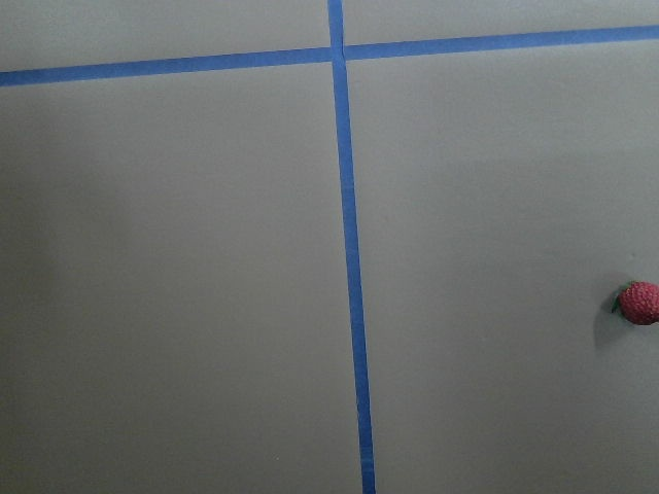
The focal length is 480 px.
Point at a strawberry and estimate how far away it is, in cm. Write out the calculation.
Location: (636, 303)
Opposite edges: (635, 281), (635, 323)
Size in the image = 323 - 281 = 42 px
True size ≈ 3.0 cm
Distance = focal length * true size / size in the image = 480 * 3.0 / 42 = 34.3 cm
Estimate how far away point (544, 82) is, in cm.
33.8
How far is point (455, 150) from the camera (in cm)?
34.1
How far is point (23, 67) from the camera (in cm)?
33.0
